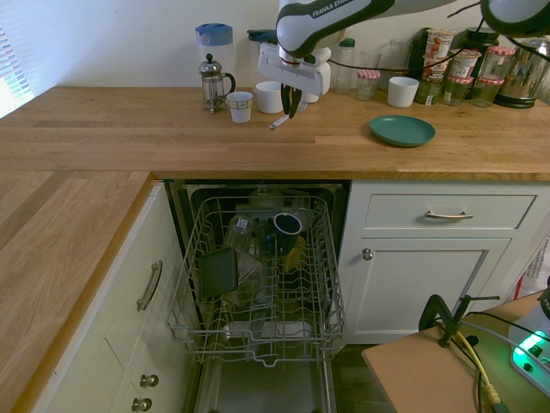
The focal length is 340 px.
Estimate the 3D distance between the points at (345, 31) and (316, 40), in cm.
11.6
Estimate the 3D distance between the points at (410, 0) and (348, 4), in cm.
9.8
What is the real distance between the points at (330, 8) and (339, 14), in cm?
1.9
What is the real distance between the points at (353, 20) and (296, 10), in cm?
12.1
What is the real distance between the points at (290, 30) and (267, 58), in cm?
23.6
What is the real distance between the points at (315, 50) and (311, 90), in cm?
16.3
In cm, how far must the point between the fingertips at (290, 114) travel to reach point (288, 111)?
1.3
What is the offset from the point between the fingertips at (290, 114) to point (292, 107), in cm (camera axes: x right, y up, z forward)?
0.6, 0.9, -3.6
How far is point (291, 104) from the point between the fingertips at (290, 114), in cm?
4.5
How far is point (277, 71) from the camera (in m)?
0.889
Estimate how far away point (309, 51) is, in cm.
68.0
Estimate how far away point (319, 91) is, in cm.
85.0
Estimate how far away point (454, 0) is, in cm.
53.1
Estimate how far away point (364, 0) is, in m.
0.559
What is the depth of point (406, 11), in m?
0.570
